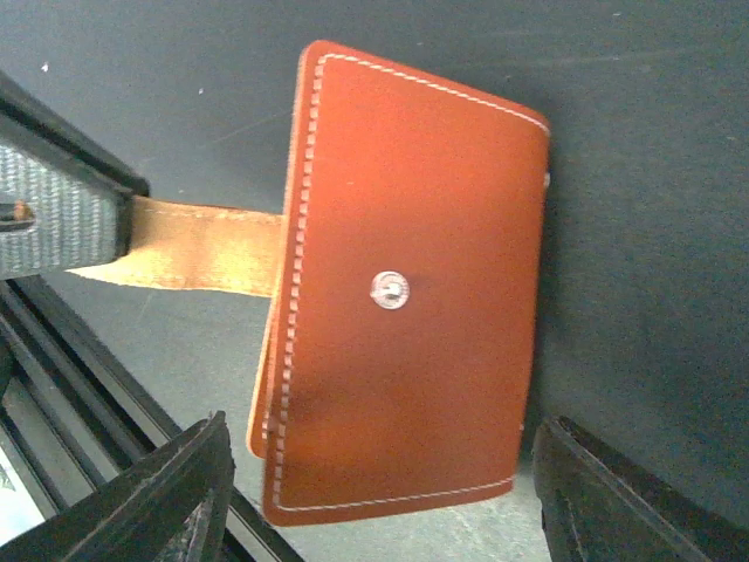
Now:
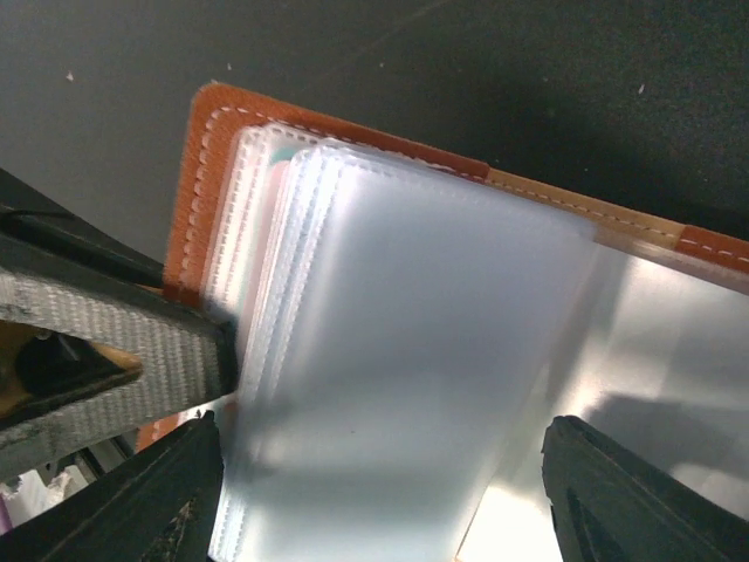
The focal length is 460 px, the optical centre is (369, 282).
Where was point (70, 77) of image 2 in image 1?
[45, 68]
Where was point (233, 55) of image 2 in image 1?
[207, 86]
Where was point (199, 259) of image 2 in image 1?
moved
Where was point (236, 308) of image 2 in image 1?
moved
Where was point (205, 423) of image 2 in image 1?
on the gripper
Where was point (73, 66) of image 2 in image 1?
[51, 60]
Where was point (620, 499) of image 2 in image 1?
on the gripper
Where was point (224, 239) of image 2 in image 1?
moved
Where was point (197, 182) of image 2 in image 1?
moved
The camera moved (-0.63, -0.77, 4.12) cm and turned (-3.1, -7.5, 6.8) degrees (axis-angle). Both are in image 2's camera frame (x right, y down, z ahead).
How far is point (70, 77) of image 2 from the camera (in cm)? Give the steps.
Match in image 1: (45, 68)
Lens distortion: small
Corrected for the turn = (45, 68) rotated by (3.1, 7.5, -6.8) degrees = (99, 91)
Shift in x = 99 - 70 = 29 px
Pixels from centre = 99 - 369 = -270 px
Depth = (focal length × move right - pixels from centre × move ahead) / shift = (460 × (-0.63) - (-270) × 4.12) / 29 = (-289.8 - (-1112.4)) / 29 = 822.6 / 29 = 28.4 cm
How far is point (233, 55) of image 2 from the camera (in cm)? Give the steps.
Match in image 1: (207, 86)
Lens distortion: small
Corrected for the turn = (207, 86) rotated by (3.1, 7.5, -6.8) degrees = (246, 81)
Shift in y = 81 - 55 = 26 px
Pixels from centre = 81 - 282 = -201 px
Depth = (focal length × move down - pixels from centre × move ahead) / shift = (460 × (-0.77) - (-201) × 4.12) / 26 = (-354.2 - (-828.12)) / 26 = 473.92 / 26 = 18.2 cm
